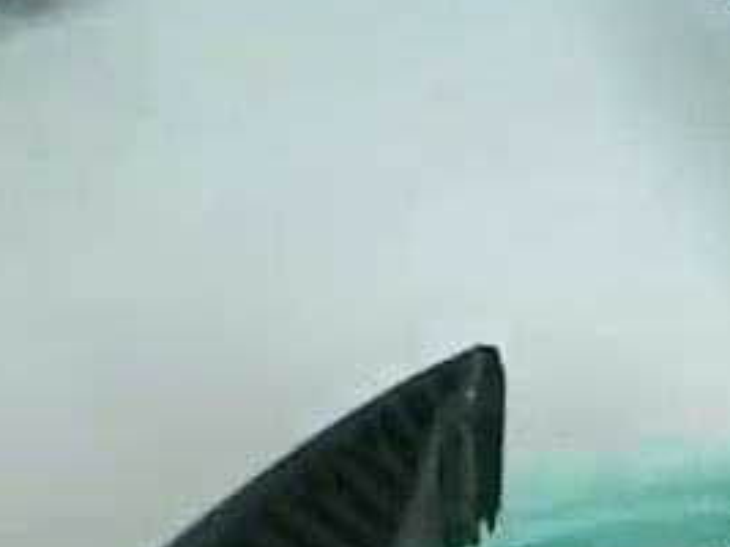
(1) Can you tell how far pixel (x=304, y=534) is from the camera?
Solution: 4.1 in
(2) Determine whether pixel (x=88, y=444) or pixel (x=110, y=88) is closer to the camera.
Solution: pixel (x=88, y=444)
(3) depth from camera for pixel (x=217, y=324)
Solution: 16.4 in
(4) Say the depth of pixel (x=250, y=61).
Solution: 19.7 in
(5) Guess how far pixel (x=241, y=403) is from the lens.
Solution: 15.6 in
(6) Say the depth of pixel (x=146, y=507).
Solution: 14.8 in
